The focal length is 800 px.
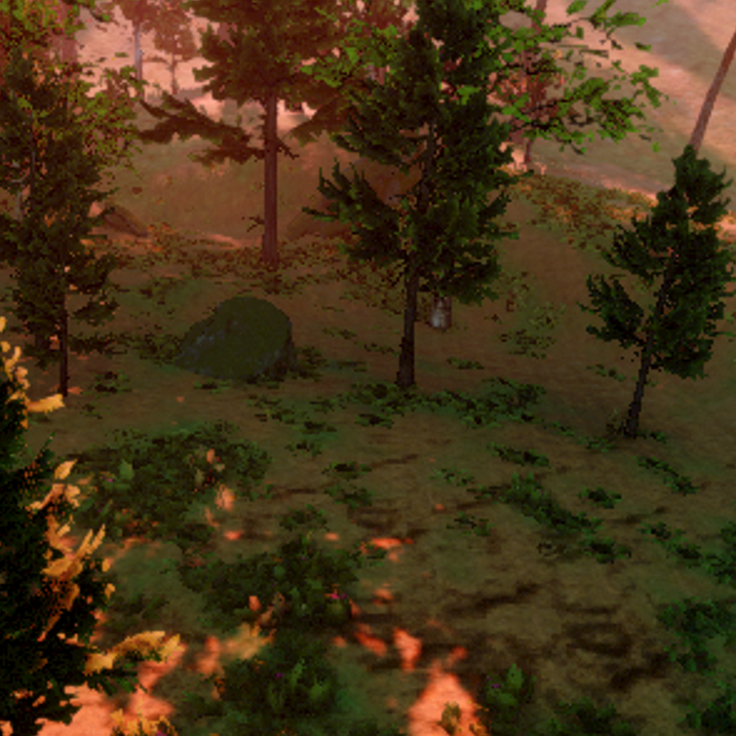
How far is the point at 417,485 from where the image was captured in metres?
14.1

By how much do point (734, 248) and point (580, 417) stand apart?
521 inches

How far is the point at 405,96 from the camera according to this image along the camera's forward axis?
16985mm

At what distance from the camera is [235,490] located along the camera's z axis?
13403 mm

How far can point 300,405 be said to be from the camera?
17656mm

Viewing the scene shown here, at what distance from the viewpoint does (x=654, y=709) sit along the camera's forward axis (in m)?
8.64

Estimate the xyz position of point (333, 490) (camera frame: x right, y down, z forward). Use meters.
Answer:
(-0.52, 2.09, 13.57)

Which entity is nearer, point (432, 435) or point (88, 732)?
point (88, 732)

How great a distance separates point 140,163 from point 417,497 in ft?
101

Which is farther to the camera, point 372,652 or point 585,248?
point 585,248

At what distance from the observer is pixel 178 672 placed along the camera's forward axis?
9056 millimetres

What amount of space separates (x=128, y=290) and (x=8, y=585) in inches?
739

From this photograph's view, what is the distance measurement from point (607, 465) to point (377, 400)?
209 inches

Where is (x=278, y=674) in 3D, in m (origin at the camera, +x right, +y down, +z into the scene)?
(-0.94, 3.35, 8.71)

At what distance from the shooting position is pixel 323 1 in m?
29.2

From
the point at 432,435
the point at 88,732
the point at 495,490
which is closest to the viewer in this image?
the point at 88,732

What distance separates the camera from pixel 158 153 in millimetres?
40943

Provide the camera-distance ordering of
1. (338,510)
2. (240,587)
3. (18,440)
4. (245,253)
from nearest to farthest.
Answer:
(18,440)
(240,587)
(338,510)
(245,253)

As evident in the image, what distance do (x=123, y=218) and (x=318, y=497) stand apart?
2188 centimetres

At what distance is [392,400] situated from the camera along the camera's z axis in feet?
60.6

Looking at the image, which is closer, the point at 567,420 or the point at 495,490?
the point at 495,490

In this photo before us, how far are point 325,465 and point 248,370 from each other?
5052 mm

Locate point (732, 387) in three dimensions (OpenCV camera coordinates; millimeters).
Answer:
(10409, 577, 21543)
